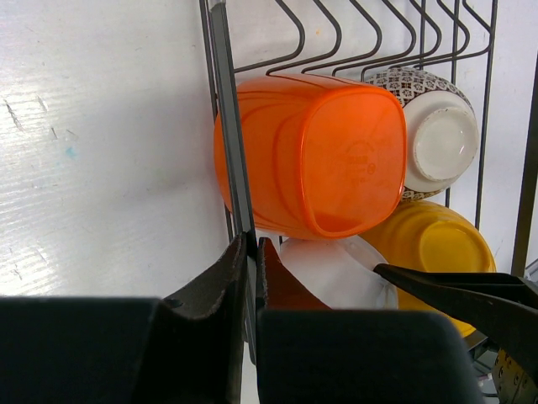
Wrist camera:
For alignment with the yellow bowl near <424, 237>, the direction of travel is right.
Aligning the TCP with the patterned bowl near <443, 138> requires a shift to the right.
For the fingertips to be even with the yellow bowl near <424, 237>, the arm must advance 5.4 cm.
